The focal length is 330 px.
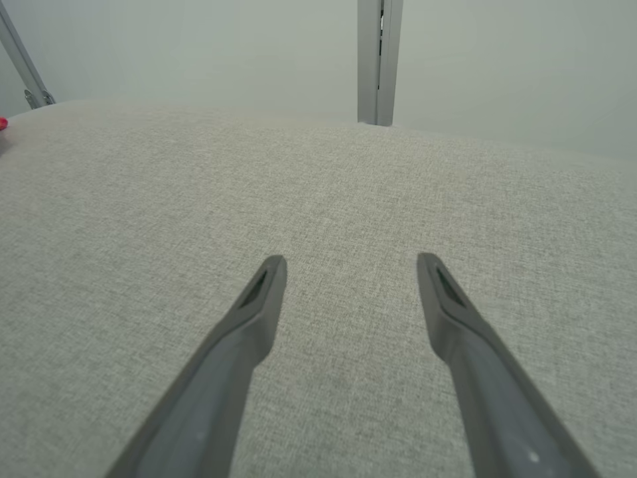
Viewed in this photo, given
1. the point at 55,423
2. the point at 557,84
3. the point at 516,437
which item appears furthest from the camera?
the point at 557,84

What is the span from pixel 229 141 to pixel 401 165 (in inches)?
6.23

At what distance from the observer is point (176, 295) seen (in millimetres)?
168

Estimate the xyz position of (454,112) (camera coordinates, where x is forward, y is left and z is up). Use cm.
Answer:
(57.0, -24.5, 22.7)

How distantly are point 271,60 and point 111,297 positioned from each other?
612 millimetres

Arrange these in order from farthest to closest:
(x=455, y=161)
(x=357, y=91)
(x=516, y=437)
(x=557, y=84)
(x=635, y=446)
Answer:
(x=357, y=91) → (x=557, y=84) → (x=455, y=161) → (x=635, y=446) → (x=516, y=437)

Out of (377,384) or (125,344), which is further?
(125,344)

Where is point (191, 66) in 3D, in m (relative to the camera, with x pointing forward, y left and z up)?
(0.732, 0.280, 0.383)

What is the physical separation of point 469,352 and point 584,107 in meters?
0.613

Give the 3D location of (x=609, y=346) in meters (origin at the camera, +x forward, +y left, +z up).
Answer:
(0.130, -0.125, -0.047)

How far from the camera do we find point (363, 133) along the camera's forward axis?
1.027 feet

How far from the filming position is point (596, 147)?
508mm

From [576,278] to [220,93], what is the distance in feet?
2.528

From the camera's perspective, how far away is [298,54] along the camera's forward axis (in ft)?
2.030

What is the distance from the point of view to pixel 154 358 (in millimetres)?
144

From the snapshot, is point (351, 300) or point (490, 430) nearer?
point (490, 430)

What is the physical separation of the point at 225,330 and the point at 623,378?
6.05 inches

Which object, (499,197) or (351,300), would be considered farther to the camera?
(499,197)

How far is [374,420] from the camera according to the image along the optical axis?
119mm

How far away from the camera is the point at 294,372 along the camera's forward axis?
0.134 m

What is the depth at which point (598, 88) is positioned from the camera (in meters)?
0.461

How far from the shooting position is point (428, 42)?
0.520m

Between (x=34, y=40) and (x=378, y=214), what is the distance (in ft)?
3.814
